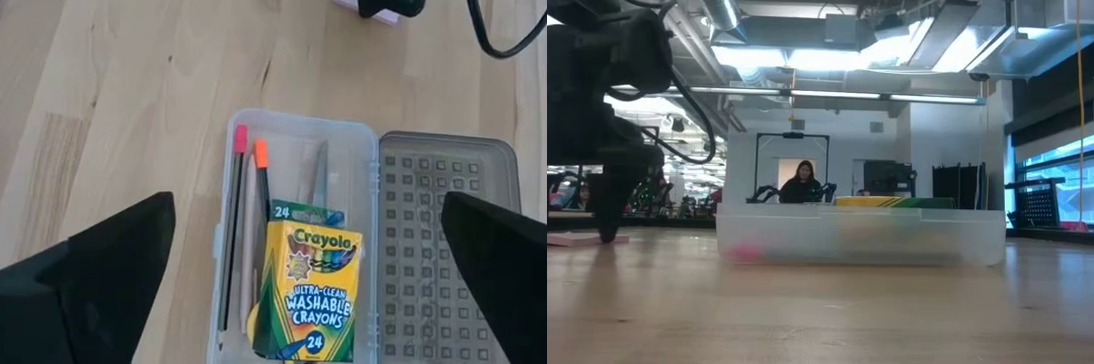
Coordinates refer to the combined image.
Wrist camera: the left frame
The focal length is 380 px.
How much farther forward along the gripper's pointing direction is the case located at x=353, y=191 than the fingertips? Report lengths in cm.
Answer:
21.8
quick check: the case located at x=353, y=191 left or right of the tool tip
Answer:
right
